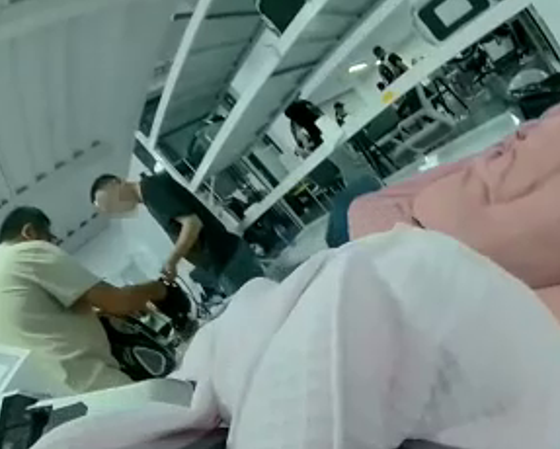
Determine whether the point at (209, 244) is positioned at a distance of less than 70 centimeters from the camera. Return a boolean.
false
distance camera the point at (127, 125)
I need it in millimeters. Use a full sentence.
The camera sees the point at (127, 125) at a depth of 3098 millimeters.
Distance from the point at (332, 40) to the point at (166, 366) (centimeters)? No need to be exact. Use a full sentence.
The point at (166, 366) and the point at (332, 40) sit about 174 centimeters from each other.
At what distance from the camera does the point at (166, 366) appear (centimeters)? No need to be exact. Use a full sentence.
The camera sees the point at (166, 366) at a depth of 102 centimeters.
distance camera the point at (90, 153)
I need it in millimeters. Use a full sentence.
Seen from the camera, the point at (90, 153) lies at a depth of 3159 millimeters.
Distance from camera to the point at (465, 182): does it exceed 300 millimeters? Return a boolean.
true
